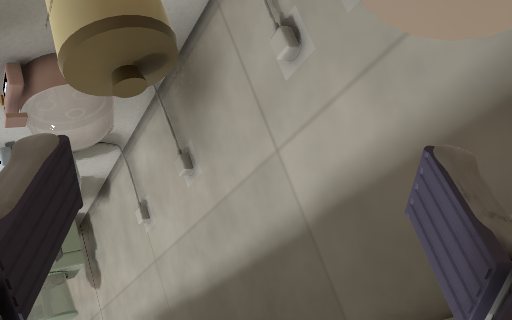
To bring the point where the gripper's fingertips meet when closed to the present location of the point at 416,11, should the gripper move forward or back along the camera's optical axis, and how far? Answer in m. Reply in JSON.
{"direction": "forward", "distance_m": 0.235}

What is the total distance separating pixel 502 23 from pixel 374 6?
109mm

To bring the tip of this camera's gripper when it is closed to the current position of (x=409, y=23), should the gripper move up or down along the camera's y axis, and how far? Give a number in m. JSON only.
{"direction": "up", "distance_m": 0.113}

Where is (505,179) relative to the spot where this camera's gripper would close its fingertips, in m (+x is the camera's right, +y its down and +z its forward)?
(0.248, 0.015, 0.328)

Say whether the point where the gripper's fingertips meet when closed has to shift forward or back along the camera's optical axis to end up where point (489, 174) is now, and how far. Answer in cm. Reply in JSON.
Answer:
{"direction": "forward", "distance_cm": 34.1}

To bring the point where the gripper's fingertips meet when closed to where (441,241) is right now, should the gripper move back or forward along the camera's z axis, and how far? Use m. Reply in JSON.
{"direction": "back", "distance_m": 0.018}

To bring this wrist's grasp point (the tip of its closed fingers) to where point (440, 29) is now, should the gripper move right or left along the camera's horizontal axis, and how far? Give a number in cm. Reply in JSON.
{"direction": "right", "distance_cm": 14.2}

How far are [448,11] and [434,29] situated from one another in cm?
1.6

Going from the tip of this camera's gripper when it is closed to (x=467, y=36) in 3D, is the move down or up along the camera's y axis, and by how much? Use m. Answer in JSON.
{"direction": "up", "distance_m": 0.094}

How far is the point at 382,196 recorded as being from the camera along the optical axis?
0.59 meters

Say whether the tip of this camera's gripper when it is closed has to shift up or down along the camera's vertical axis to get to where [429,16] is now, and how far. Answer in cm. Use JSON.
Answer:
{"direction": "up", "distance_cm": 11.4}

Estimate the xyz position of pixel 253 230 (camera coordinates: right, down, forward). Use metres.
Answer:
(-0.004, 0.124, 0.832)

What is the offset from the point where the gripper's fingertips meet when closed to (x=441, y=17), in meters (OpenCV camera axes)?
(0.142, -0.111, 0.220)

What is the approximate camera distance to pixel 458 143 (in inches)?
19.72

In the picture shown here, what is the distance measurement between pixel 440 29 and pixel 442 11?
0.01m

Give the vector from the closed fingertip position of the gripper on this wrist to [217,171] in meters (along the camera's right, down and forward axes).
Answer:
(-0.072, 0.018, 0.774)

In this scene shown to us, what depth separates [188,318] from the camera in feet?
3.56

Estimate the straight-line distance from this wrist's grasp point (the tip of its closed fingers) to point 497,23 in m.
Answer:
0.27

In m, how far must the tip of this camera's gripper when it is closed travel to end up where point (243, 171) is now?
0.70

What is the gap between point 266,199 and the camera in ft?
2.59
